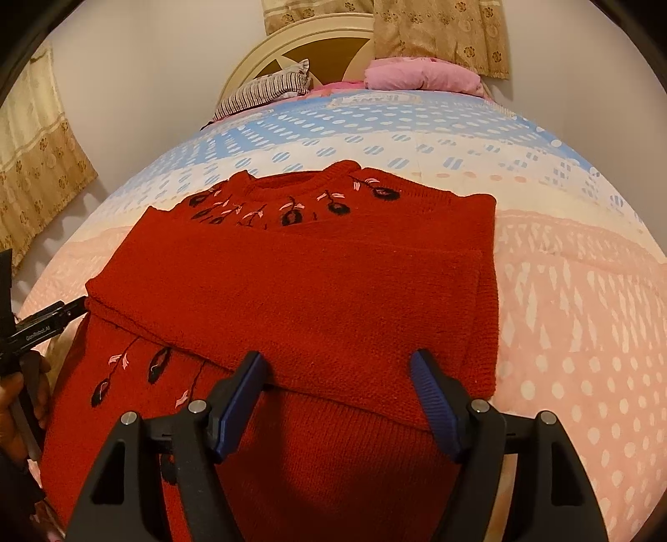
the red knit sweater @ (316, 292) camera depth (millimetres) ... 142
the spot at pixel (231, 134) camera depth (millimetres) ... 664
the spot at pixel (294, 155) camera depth (millimetres) ... 357
the spot at pixel (432, 324) camera depth (millimetres) ... 116
the spot at pixel (417, 488) camera depth (millimetres) ... 74
the spot at pixel (184, 132) camera depth (millimetres) ... 1704
the spot at pixel (161, 253) rearward offset from the spot at pixel (482, 353) (millimetres) ... 101
